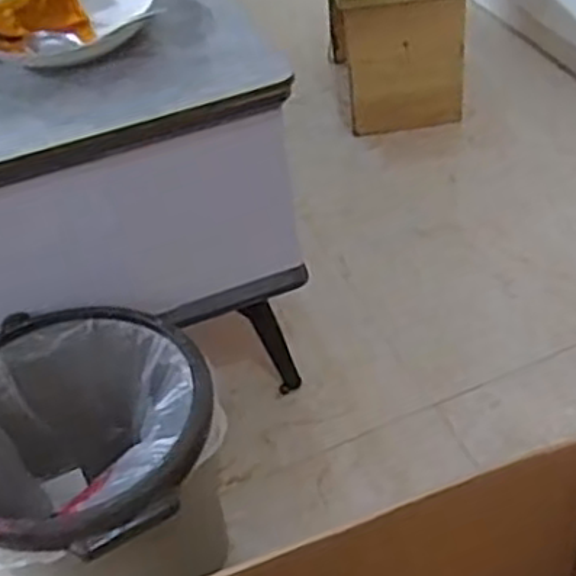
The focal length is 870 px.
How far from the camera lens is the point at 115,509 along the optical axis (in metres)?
0.751

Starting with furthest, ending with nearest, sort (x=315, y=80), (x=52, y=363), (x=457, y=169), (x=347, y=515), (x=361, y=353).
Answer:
(x=315, y=80) → (x=457, y=169) → (x=361, y=353) → (x=347, y=515) → (x=52, y=363)

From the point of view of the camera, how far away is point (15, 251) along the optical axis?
103.8 centimetres

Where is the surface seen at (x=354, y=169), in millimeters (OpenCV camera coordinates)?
(125, -220, 1607)

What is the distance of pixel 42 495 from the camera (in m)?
0.900

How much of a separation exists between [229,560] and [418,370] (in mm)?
352

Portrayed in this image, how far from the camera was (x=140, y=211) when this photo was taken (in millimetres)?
1084

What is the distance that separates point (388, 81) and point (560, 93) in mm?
358

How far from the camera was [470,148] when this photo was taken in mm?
1535

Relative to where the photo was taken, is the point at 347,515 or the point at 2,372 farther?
the point at 347,515

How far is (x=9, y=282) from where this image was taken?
1.043m

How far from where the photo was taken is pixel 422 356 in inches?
46.32

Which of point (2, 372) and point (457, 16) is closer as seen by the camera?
point (2, 372)

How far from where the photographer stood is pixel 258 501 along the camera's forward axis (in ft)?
3.408

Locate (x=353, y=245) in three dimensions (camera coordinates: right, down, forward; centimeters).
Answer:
(10.2, -6.5, 134.3)

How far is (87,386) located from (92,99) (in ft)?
0.969

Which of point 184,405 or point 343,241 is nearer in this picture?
point 184,405

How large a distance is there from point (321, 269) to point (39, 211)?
46.3 cm

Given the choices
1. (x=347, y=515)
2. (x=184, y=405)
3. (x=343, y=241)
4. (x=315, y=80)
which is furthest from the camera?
(x=315, y=80)

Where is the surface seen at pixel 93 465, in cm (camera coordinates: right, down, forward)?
(-21.1, 19.3, 95.5)

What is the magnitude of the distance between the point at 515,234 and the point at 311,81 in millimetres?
586

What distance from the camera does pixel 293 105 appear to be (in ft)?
5.504

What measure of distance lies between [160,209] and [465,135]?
2.257 feet
